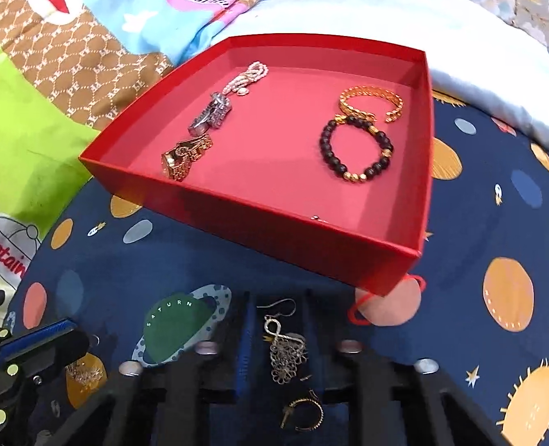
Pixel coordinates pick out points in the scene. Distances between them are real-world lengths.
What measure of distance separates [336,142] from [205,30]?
28.0cm

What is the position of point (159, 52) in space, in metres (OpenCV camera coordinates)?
(-0.147, -0.221, 0.247)

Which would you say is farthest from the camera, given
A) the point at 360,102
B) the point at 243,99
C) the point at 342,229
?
the point at 243,99

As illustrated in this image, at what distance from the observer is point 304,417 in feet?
0.301

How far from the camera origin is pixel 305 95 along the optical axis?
0.743 ft

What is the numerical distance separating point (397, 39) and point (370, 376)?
0.348m

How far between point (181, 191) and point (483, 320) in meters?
0.175

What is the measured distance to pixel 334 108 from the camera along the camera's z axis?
0.209m

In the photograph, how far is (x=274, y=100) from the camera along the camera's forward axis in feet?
0.751

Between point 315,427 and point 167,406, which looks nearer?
point 167,406

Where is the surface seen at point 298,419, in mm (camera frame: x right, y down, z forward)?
(11, 91, 91)

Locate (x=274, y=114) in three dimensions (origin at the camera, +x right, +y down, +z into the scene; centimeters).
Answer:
(0.0, -9.8, 21.5)

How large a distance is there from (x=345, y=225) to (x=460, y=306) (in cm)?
8.2

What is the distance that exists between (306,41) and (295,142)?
151 mm

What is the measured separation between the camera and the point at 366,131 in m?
0.185

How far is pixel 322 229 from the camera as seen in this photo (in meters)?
0.089

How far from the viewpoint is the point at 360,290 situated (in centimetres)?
12.0

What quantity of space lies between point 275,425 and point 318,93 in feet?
0.863

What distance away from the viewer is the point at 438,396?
0.047 m

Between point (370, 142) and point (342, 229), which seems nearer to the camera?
point (342, 229)

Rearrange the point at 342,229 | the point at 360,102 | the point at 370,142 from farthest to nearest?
the point at 360,102, the point at 370,142, the point at 342,229

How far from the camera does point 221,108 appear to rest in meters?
0.218

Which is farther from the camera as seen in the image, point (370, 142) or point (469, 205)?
point (370, 142)
